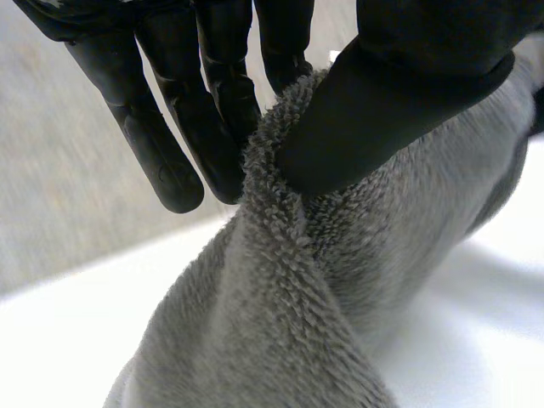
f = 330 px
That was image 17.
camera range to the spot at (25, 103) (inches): 23.8
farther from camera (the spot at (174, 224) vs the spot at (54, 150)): spot at (174, 224)
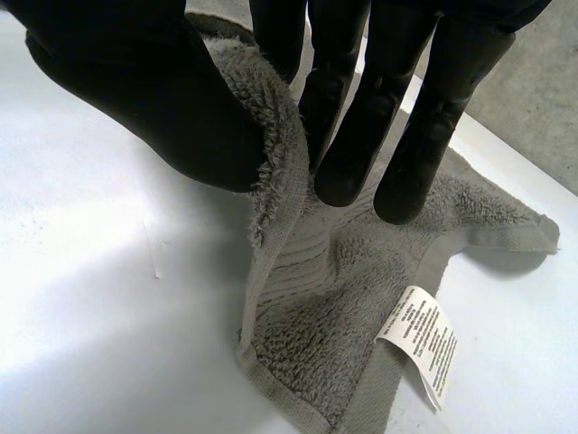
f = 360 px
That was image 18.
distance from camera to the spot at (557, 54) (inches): 20.3
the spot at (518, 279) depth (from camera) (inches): 13.5
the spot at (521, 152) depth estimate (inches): 22.4
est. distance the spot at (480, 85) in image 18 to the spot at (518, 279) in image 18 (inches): 15.3
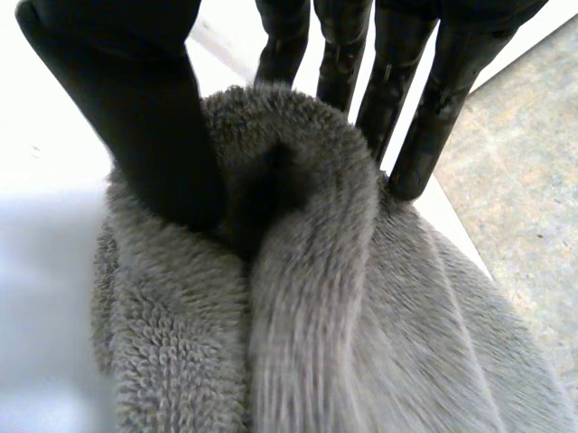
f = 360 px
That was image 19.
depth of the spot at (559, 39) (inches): 27.3
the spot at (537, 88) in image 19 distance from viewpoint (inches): 27.1
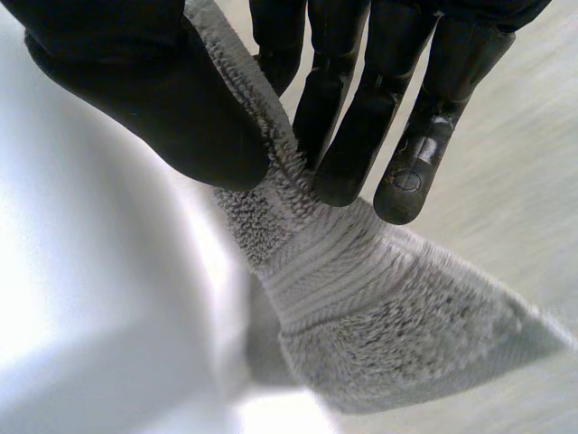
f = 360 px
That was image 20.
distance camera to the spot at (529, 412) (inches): 19.3
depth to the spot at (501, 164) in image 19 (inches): 27.0
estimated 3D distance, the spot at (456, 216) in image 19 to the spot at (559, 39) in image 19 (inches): 15.8
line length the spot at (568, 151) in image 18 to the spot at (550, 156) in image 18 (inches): 0.9
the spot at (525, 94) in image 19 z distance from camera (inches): 27.7
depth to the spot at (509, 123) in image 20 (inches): 20.2
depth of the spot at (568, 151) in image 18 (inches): 20.8
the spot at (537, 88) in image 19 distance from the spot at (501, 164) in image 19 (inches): 6.6
